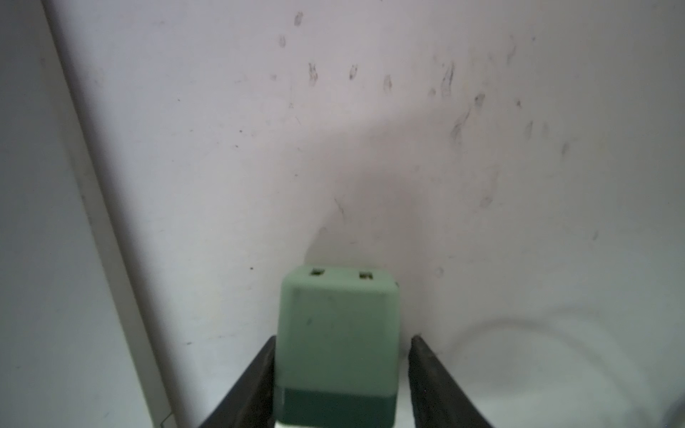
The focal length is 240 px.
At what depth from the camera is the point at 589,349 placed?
98 millimetres

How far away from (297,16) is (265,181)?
70 millimetres

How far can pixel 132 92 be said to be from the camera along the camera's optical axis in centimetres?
10.8

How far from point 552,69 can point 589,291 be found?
8.8 centimetres

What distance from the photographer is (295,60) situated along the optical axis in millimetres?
106

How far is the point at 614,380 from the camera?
0.321 feet

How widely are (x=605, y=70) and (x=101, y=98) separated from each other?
22.0 centimetres

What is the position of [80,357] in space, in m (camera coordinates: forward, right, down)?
(0.094, -0.103, 0.053)

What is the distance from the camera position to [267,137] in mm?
106

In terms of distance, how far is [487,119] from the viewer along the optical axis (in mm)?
102

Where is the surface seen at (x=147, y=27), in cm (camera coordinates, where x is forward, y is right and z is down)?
(10.9, -8.9, -7.8)

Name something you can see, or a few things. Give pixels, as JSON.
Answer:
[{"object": "laptop charger", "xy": [339, 333]}]

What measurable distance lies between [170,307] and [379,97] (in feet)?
0.407

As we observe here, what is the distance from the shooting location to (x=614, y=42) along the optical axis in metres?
0.101

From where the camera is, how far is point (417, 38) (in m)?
0.105
